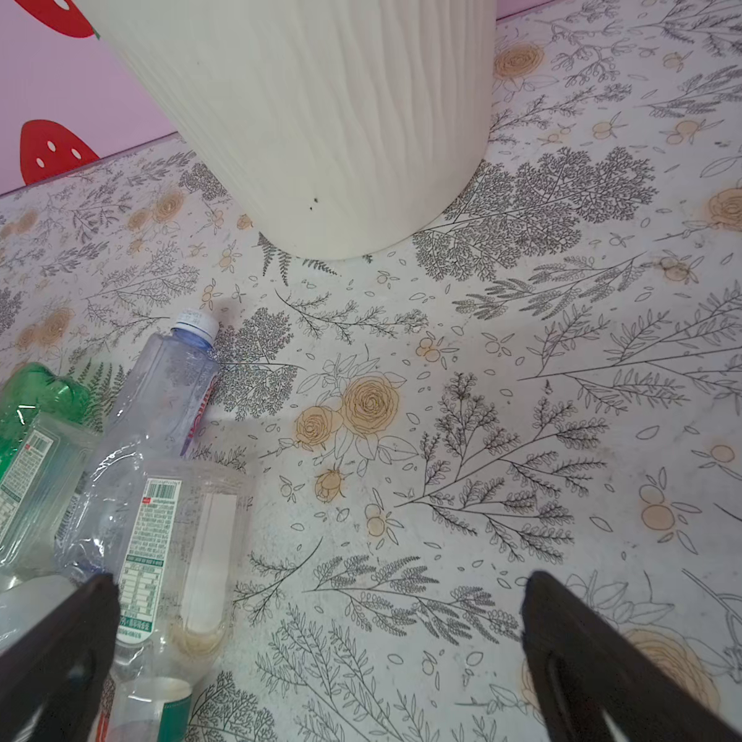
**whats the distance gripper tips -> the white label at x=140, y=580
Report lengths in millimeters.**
Roughly 172 mm

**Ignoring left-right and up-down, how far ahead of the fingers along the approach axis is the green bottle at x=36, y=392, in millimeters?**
Roughly 229 mm

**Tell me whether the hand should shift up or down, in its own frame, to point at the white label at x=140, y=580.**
Down

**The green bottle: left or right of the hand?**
Left

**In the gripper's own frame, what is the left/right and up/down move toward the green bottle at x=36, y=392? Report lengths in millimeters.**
225 mm left and 84 mm down

